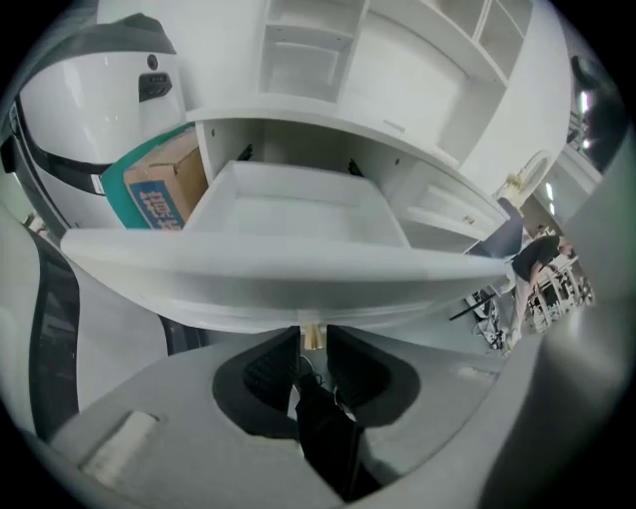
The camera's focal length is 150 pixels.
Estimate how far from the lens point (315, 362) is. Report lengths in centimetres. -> 57.3 cm
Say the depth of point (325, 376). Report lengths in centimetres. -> 54.7 cm
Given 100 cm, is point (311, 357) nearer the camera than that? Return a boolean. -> True
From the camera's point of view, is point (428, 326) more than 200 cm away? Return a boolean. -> False
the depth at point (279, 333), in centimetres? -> 8.3 cm
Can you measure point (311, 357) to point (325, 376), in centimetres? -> 10.2 cm
